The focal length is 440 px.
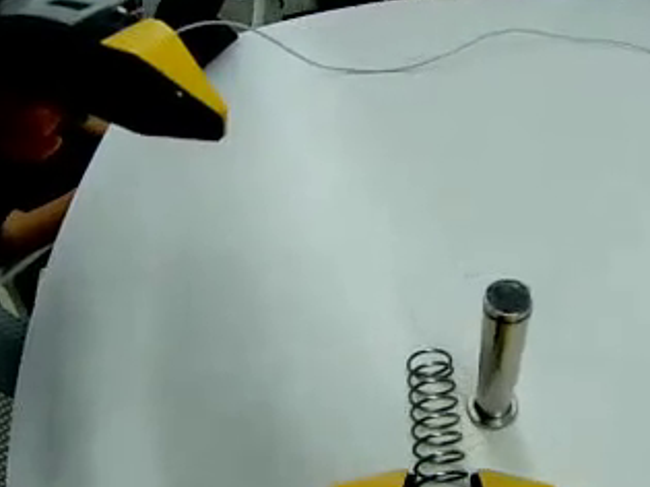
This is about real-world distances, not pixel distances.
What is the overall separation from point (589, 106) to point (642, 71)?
138mm

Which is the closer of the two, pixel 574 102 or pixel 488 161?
pixel 488 161

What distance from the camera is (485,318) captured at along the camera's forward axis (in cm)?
9.1

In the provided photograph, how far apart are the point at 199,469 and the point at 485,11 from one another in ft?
2.026

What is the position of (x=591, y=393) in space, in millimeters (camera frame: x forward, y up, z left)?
(118, -50, -86)

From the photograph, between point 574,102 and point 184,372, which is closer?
point 184,372

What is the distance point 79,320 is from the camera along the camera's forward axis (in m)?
0.204

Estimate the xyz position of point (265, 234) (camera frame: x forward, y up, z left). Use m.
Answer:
(0.219, 0.005, 0.030)

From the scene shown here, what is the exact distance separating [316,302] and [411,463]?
0.254 feet

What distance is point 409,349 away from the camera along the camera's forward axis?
151mm

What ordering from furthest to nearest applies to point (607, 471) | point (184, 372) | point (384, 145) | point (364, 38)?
1. point (364, 38)
2. point (384, 145)
3. point (184, 372)
4. point (607, 471)

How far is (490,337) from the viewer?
9.3 cm

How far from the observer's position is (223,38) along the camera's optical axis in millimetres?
575

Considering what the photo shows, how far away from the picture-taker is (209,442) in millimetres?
140

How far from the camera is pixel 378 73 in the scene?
36.7cm

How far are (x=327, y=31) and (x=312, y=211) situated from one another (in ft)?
1.287

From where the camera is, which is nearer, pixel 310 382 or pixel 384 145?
pixel 310 382

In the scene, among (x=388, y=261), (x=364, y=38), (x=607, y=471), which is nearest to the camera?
(x=607, y=471)

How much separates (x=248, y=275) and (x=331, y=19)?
517 mm

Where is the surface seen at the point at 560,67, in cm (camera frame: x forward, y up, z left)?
(33.2, 16.8, -20.4)

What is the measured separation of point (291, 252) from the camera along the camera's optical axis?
8.03 inches

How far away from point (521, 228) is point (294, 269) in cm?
10.5

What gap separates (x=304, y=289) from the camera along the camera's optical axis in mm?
184
